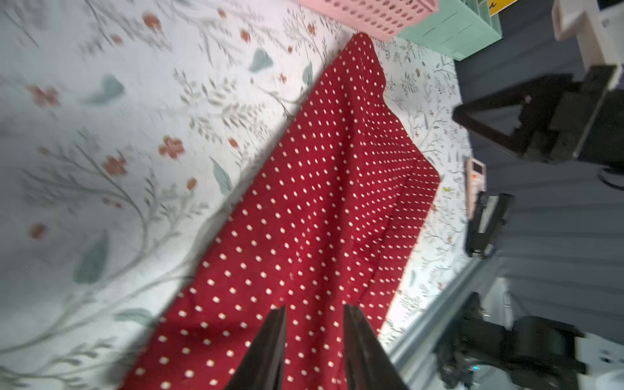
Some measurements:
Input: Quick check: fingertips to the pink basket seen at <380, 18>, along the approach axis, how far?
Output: around 310 millimetres
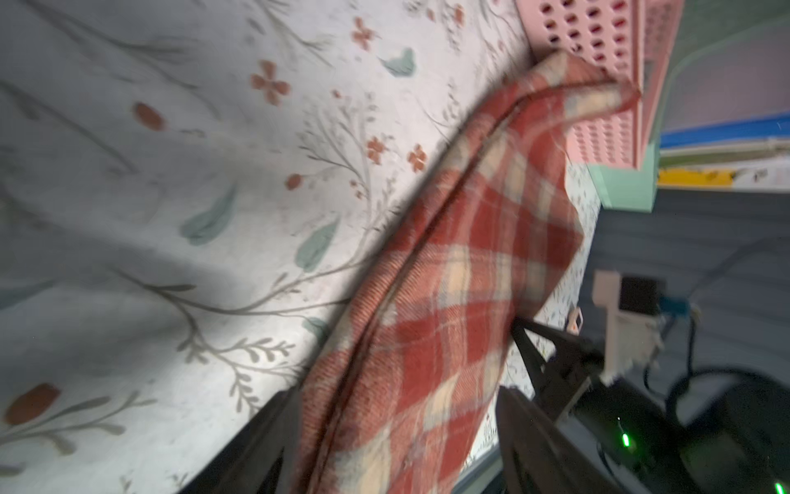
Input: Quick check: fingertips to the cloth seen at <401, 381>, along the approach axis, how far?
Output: around 53 millimetres
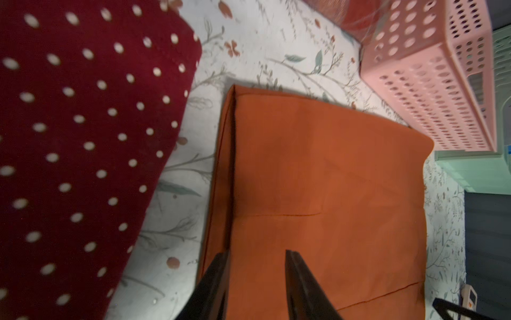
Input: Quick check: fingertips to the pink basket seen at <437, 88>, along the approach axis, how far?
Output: around 164 millimetres
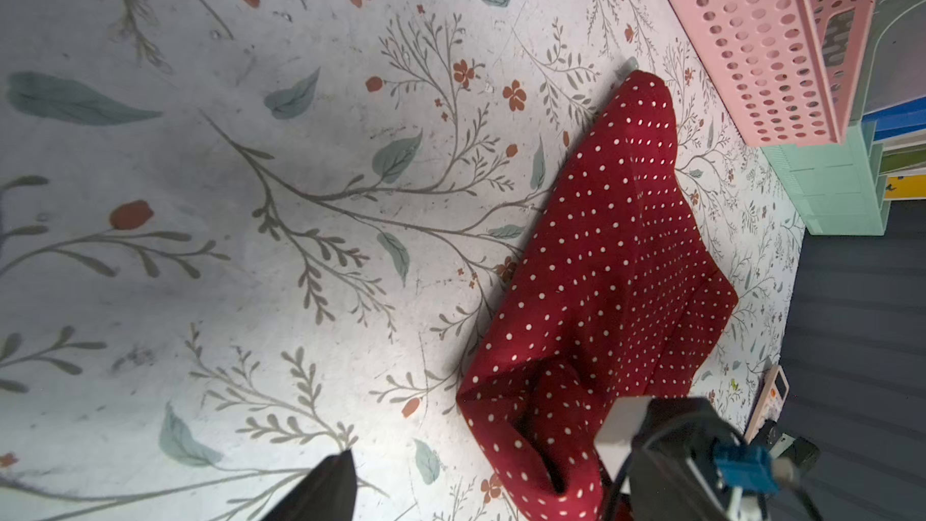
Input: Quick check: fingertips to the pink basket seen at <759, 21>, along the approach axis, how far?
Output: around 260 millimetres
